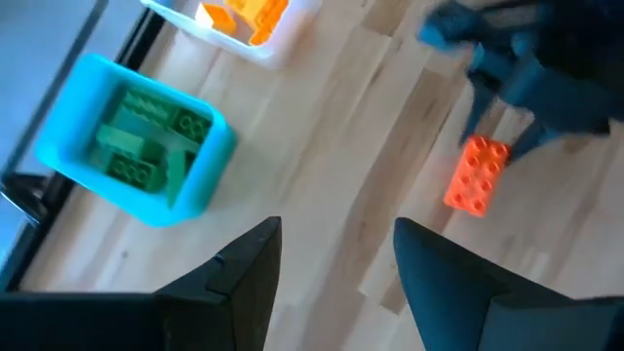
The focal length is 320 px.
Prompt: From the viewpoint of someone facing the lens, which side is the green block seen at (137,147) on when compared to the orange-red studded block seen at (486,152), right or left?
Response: right

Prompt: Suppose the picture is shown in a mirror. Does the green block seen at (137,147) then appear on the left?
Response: no

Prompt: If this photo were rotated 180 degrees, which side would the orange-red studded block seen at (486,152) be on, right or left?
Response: left

